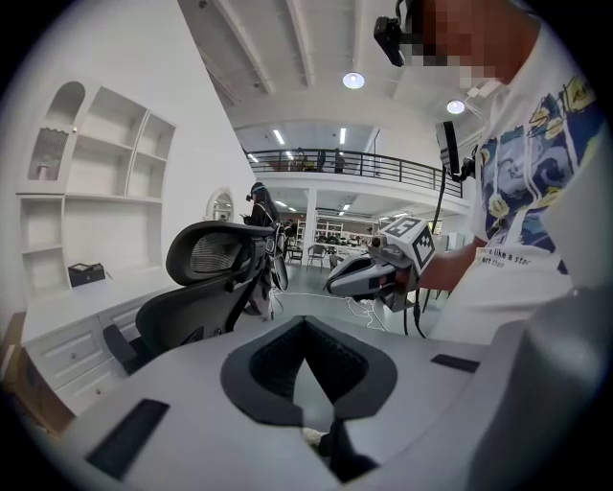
Could you work out the distance between the spot at pixel <420, 190> and the spot at pixel <292, 188> in meters?
4.01 m

Locate a chair and estimate the distance from the camera (meters).
<209, 274>, 0.31 m

